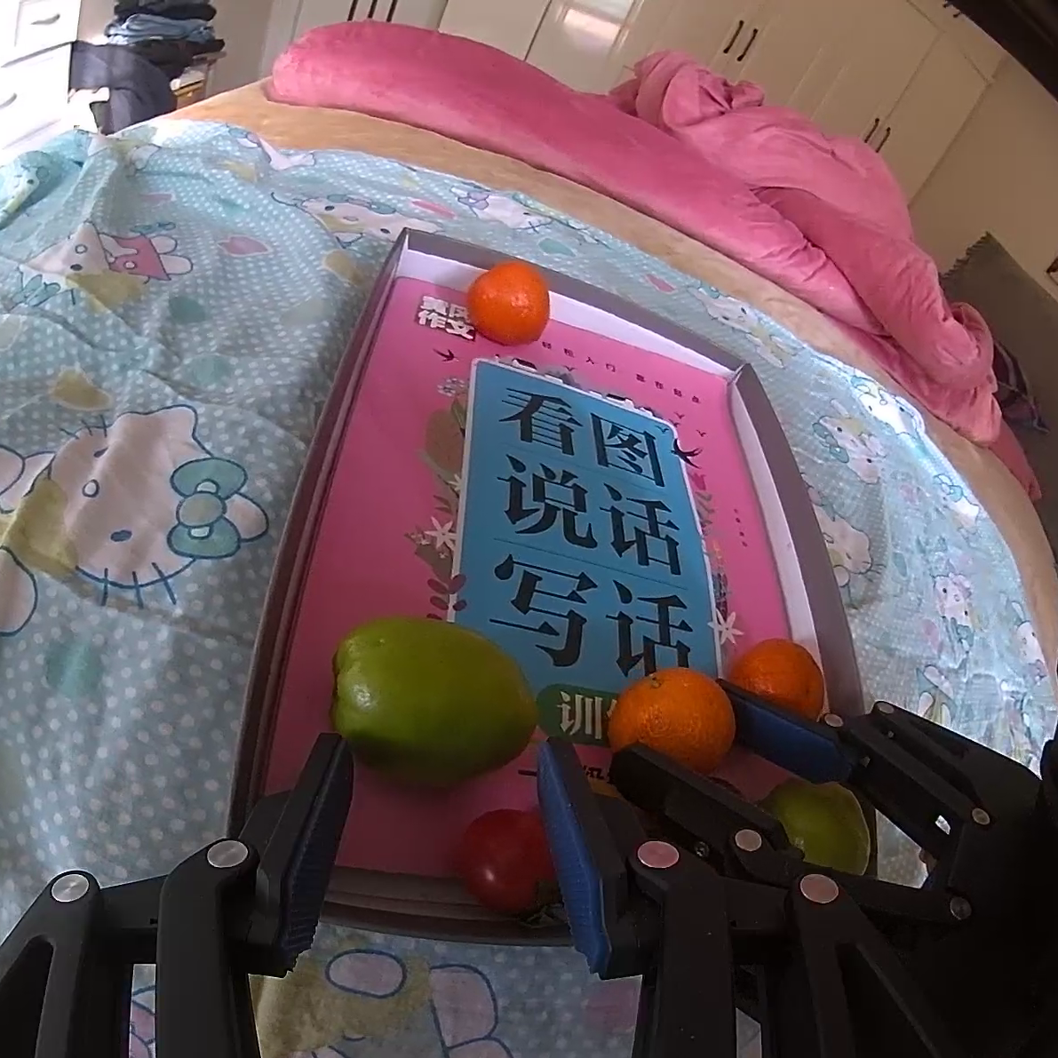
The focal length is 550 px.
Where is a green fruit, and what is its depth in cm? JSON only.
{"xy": [431, 698], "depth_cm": 12.4}
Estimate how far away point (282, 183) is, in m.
0.30
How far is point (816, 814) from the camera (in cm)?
14.3
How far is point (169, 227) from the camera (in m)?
0.23
